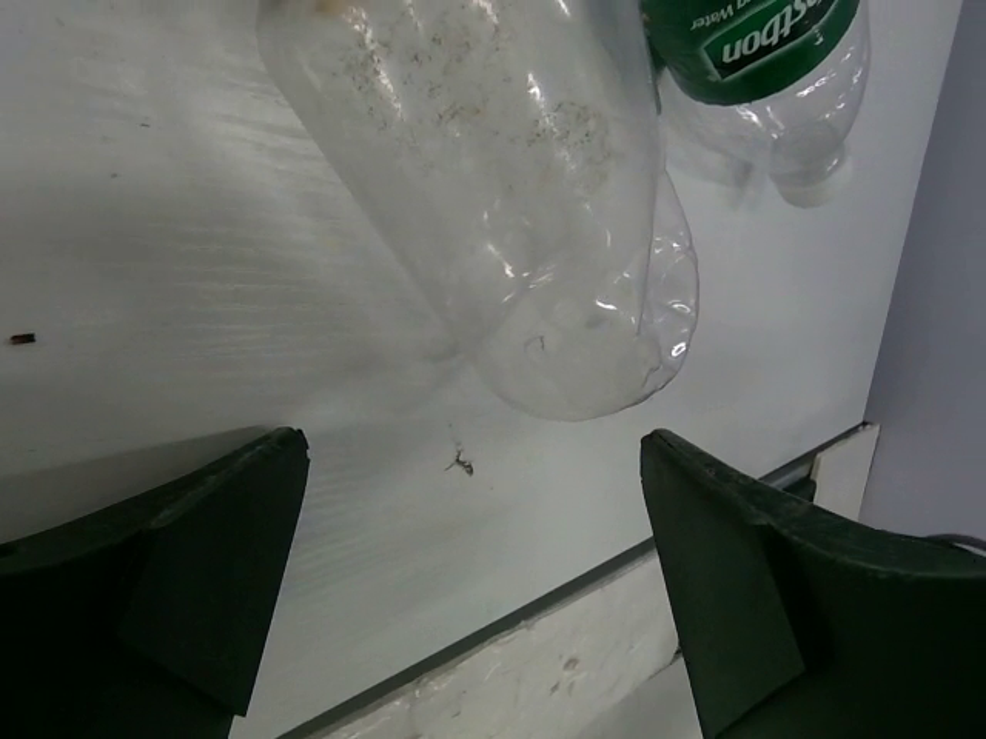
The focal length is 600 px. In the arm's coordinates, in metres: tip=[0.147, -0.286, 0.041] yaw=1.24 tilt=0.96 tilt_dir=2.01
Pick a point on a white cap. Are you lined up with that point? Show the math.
White cap: pixel (803, 196)
Spot straight below the gripper: (389, 411)
Gap right in the image ≈ 0.204 m
Gap up in the image ≈ 0.059 m
Image right, in the arm's axes = (cos(yaw), sin(yaw)) = (cos(1.24), sin(1.24)) = (0.325, 0.946)
Image up, in the arm's axes = (-sin(yaw), cos(yaw)) = (-0.946, 0.325)
Move = gap right · image right + gap up · image up = 0.204 · (0.325, 0.946) + 0.059 · (-0.946, 0.325) = (0.010, 0.212) m
Goal = tip + move = (0.147, -0.286) + (0.010, 0.212) = (0.157, -0.074) m
Distance to move = √(0.010² + 0.212²) = 0.212 m
Lined up (within 0.02 m)? 0.212 ≥ 0.02, so no
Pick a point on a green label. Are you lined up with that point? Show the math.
Green label: pixel (734, 53)
Spot straight below the gripper: (389, 411)
Gap right in the image ≈ 0.102 m
Gap up in the image ≈ 0.101 m
Image right, in the arm's axes = (cos(yaw), sin(yaw)) = (cos(1.24), sin(1.24)) = (0.325, 0.946)
Image up, in the arm's axes = (-sin(yaw), cos(yaw)) = (-0.946, 0.325)
Move = gap right · image right + gap up · image up = 0.102 · (0.325, 0.946) + 0.101 · (-0.946, 0.325) = (-0.062, 0.129) m
Goal = tip + move = (0.147, -0.286) + (-0.062, 0.129) = (0.085, -0.157) m
Distance to move = √((-0.062)² + 0.129²) = 0.143 m
Lined up (within 0.02 m)? 0.143 ≥ 0.02, so no
